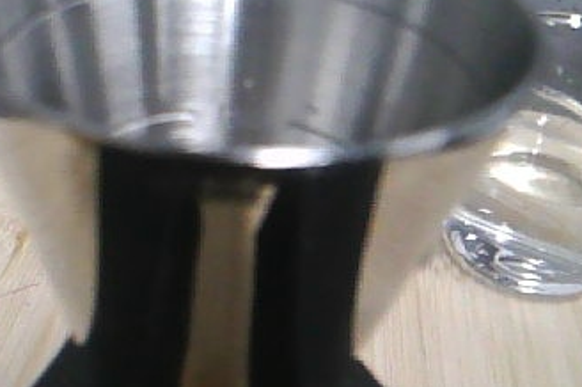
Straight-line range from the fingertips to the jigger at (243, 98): 4.4 cm.
